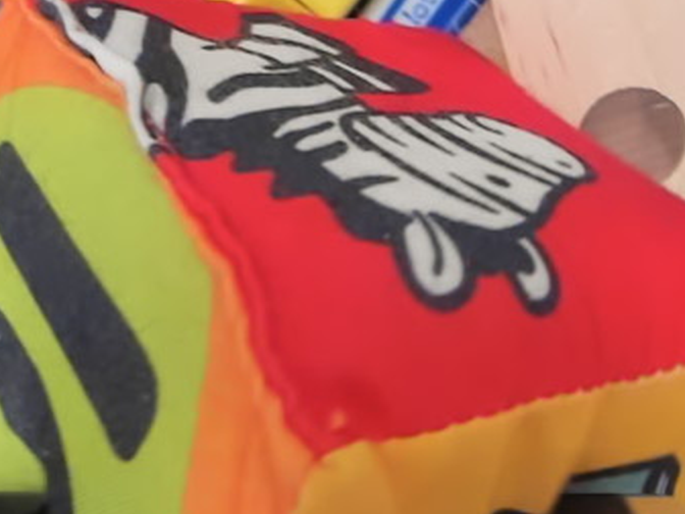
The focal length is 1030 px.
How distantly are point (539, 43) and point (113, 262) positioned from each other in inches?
2.97

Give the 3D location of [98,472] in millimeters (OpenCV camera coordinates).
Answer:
(-21, 18, 88)

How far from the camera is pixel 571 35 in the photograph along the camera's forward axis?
0.458ft

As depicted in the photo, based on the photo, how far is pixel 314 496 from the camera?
0.070m

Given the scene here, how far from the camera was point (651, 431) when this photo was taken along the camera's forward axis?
0.312 feet

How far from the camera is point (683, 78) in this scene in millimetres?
137

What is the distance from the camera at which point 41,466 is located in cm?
9.5

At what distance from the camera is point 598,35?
13.9 centimetres

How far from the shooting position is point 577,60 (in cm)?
14.0

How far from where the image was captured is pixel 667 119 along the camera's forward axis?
14.1 centimetres

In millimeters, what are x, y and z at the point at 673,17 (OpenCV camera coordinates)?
(43, -31, 134)

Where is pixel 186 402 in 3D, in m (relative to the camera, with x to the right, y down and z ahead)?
(-0.012, 0.011, 0.080)

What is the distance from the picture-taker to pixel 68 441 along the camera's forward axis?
0.299 ft

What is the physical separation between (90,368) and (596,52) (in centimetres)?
8.4
